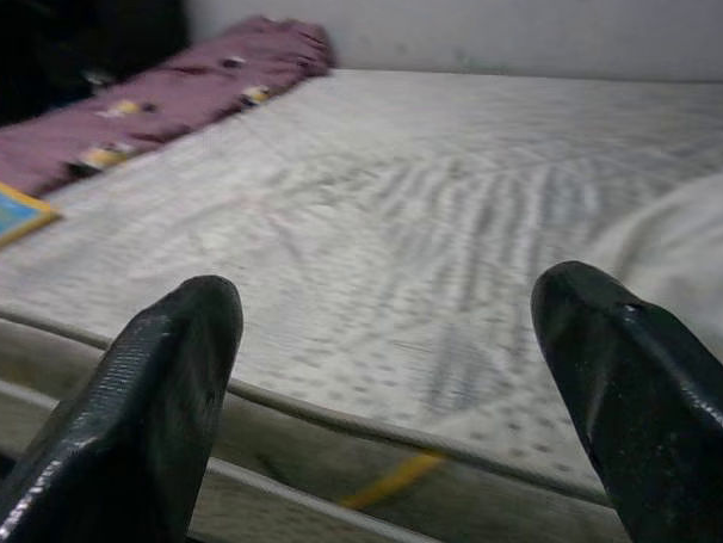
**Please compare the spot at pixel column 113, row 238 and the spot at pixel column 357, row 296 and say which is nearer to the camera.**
spot at pixel column 357, row 296

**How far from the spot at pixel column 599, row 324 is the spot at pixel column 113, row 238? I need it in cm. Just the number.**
62.2

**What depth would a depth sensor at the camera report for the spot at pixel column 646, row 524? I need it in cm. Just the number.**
6.9

